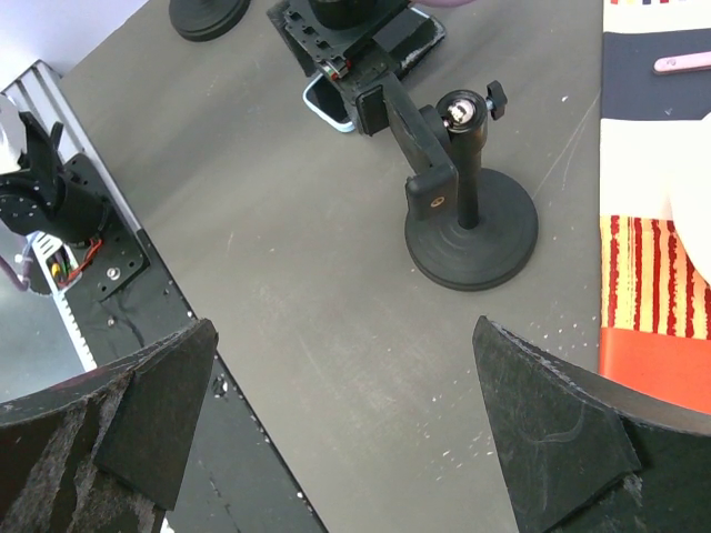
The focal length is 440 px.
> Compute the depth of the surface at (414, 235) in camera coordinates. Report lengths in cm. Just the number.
38.5
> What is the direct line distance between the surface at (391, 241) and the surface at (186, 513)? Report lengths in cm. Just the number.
30.1
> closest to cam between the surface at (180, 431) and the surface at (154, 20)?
surface at (180, 431)
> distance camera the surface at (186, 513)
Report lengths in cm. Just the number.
37.6
